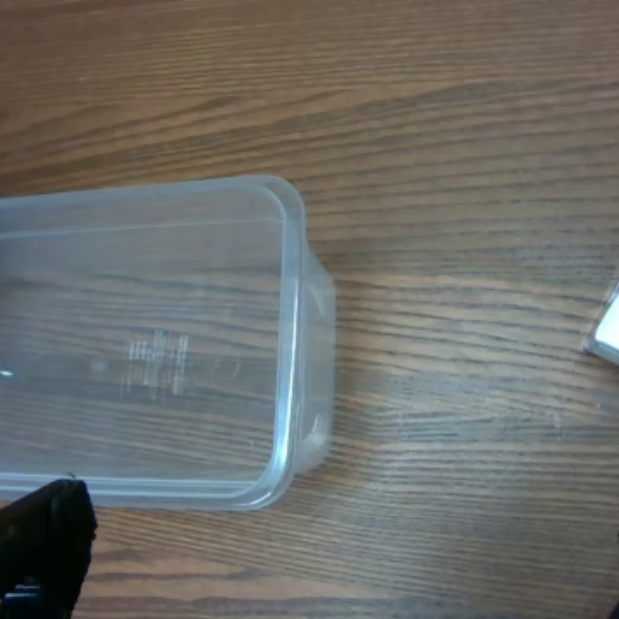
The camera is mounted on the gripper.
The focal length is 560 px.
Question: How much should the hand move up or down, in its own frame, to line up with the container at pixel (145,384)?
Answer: 10.9 cm down

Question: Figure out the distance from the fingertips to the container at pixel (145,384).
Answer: 26.8 cm

